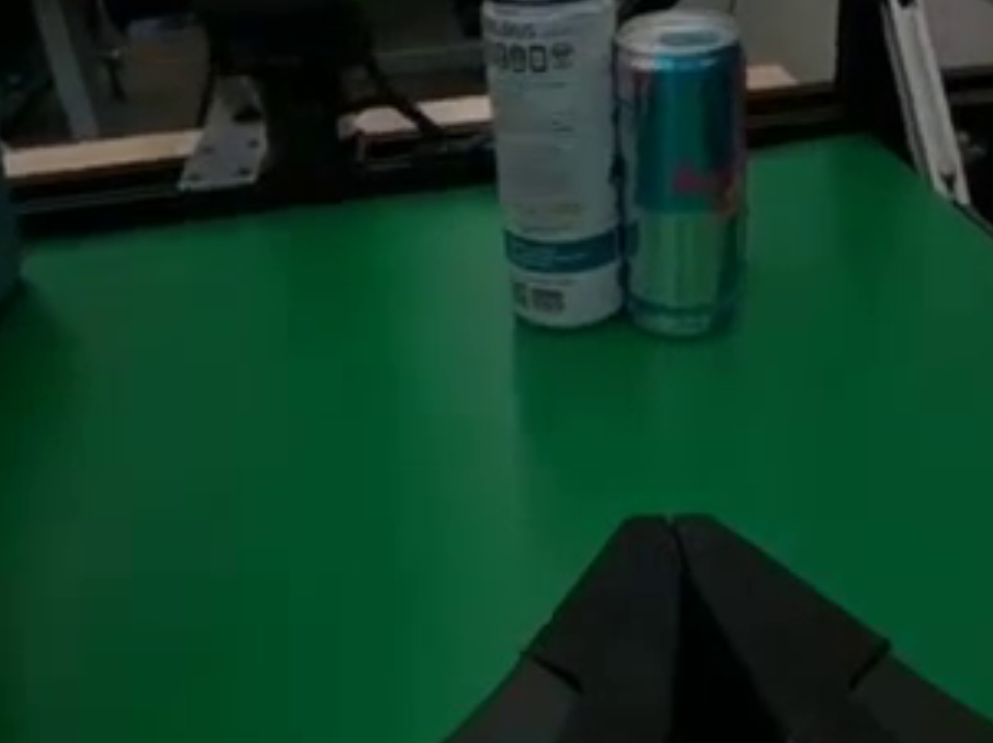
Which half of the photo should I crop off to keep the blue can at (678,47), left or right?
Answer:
Left.
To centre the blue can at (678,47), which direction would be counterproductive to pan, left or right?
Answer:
Left.
